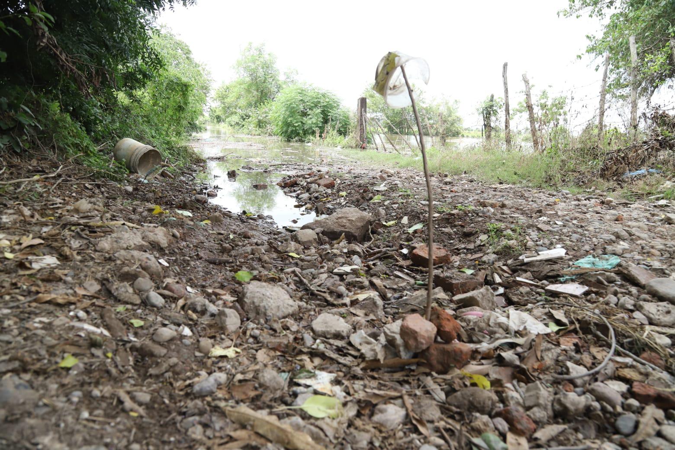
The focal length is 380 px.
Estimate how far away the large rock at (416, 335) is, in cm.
148.9
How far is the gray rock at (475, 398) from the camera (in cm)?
133.2
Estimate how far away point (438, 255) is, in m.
2.568
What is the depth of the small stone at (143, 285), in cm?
174.2
